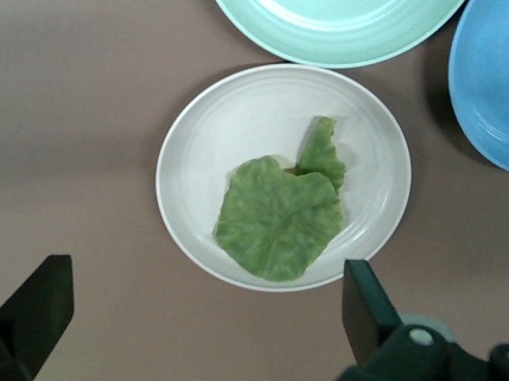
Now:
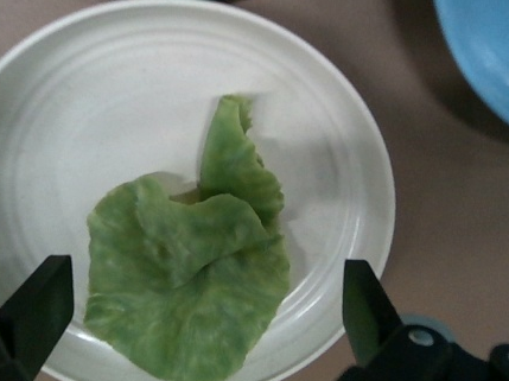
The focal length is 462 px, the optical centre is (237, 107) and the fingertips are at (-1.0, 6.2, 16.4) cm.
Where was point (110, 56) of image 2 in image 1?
[260, 87]
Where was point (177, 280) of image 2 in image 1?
[276, 218]
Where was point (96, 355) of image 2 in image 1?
[219, 257]
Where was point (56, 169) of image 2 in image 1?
[215, 146]
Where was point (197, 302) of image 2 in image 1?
[282, 233]
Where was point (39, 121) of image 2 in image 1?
[211, 118]
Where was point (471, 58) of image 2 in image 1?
[463, 111]
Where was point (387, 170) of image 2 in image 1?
[408, 169]
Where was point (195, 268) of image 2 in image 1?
[290, 212]
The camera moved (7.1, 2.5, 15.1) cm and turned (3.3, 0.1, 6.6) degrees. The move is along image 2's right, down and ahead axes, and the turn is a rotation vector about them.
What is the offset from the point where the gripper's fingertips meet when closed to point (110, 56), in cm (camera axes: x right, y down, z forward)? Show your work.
In image 1: (260, 87)
Lens distortion: small
With the camera's turn undone = (260, 87) rotated by (-3.3, -0.1, -6.6) degrees = (258, 111)
Disparity in x = 258 - 110 = 148 px
Pixels from centre = 258 - 237 = 21 px
Depth = (focal length · move right - pixels from centre · move ahead) / disparity = (462 · 7.1 - 21 · 15.1) / 148 = (3280.2 - 317.1) / 148 = 2963.1 / 148 = 20.0 cm
Right of the camera = (x - centre x) · depth / focal length = (110 - 237) · 20.0 / 462 = -5.5 cm
Down from the camera = (y - centre y) · depth / focal length = (56 - 107) · 20.0 / 462 = -2.2 cm
Offset = (right, down, depth) - fingertips = (-5.5, -2.2, 20.0) - (-1.0, 6.2, 16.4) = (-4.5, -8.4, 3.6) cm
Between the fingers? no
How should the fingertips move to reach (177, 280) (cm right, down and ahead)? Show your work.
In image 1: (276, 218)
Lens distortion: small
With the camera's turn undone = (276, 218) rotated by (-3.3, -0.1, -6.6) degrees = (290, 241)
Disparity in x = 290 - 177 = 113 px
Pixels from centre = 290 - 237 = 53 px
Depth = (focal length · move right - pixels from centre · move ahead) / disparity = (462 · 7.1 - 53 · 15.1) / 113 = (3280.2 - 800.3) / 113 = 2479.9 / 113 = 21.9 cm
Right of the camera = (x - centre x) · depth / focal length = (177 - 237) · 21.9 / 462 = -2.8 cm
Down from the camera = (y - centre y) · depth / focal length = (280 - 107) · 21.9 / 462 = 8.2 cm
Offset = (right, down, depth) - fingertips = (-2.8, 8.2, 21.9) - (-1.0, 6.2, 16.4) = (-1.8, 2.0, 5.5) cm
Between the fingers? no
